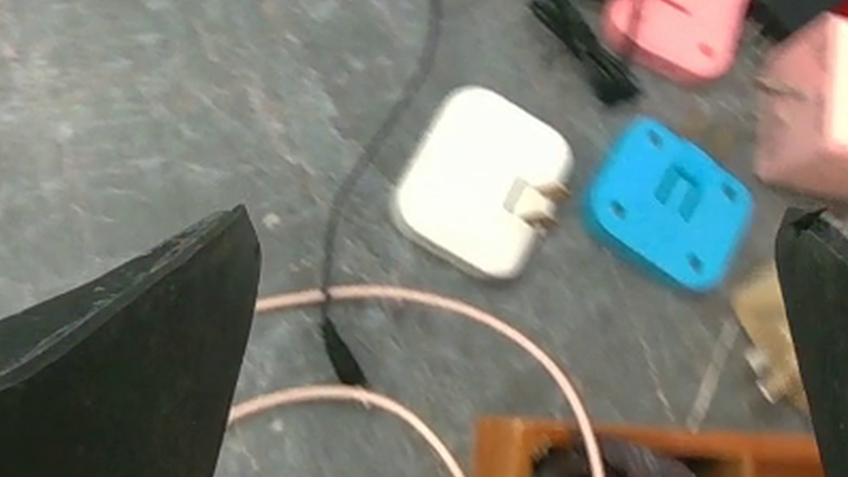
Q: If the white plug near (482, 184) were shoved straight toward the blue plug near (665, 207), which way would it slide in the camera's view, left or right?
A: right
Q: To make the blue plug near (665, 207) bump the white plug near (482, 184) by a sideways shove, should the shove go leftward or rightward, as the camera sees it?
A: leftward
